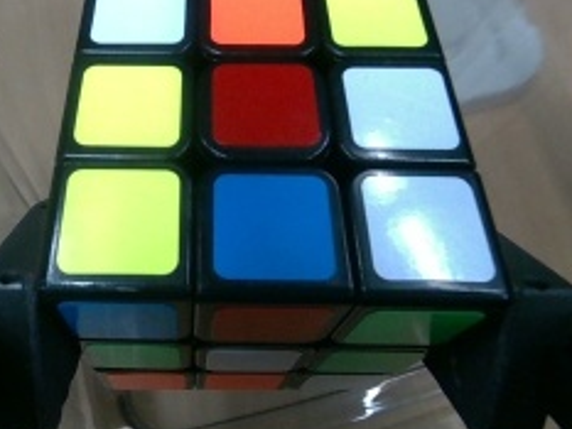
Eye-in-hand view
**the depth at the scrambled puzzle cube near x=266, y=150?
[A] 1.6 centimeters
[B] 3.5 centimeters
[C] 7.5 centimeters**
[C] 7.5 centimeters

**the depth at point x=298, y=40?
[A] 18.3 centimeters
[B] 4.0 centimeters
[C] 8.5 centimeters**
[C] 8.5 centimeters

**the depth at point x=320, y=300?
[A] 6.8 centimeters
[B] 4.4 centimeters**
[A] 6.8 centimeters

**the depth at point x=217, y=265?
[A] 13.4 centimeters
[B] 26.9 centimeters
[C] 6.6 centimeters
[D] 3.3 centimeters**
[C] 6.6 centimeters

